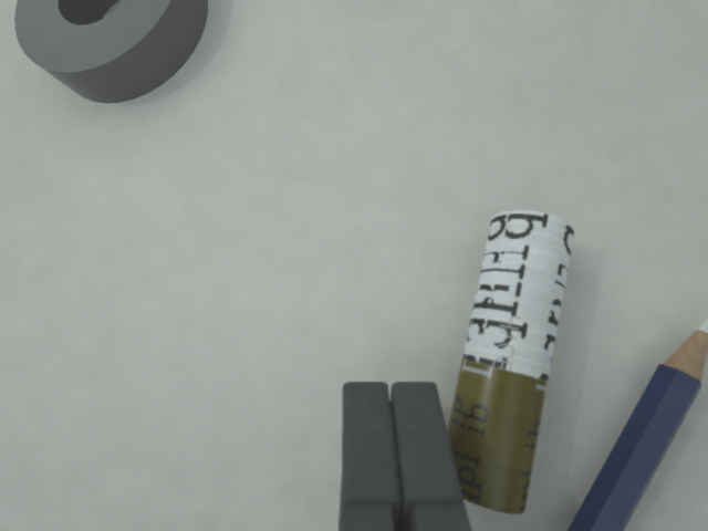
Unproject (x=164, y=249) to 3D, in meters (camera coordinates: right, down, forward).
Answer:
(-0.067, -0.006, 0.151)

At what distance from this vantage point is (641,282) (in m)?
0.117

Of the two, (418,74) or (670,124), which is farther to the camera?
(418,74)

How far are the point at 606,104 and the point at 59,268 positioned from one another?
0.194 m

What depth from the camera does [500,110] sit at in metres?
0.136

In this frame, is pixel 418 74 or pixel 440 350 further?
pixel 418 74

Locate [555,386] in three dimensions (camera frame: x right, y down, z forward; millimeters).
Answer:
(54, 33, 115)

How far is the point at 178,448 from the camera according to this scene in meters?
0.134

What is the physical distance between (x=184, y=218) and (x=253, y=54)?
6.7cm

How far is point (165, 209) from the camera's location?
155 millimetres

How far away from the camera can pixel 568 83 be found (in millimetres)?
133

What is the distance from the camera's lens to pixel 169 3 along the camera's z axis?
0.496 feet

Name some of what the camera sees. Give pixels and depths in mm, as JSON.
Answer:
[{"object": "battery", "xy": [509, 357], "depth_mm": 100}]

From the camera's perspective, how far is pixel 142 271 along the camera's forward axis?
15.1 cm

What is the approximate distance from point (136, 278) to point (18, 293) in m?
0.050

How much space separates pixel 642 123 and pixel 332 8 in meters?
0.112

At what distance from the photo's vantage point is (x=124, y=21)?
0.153 metres

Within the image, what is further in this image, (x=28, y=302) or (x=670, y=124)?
(x=28, y=302)
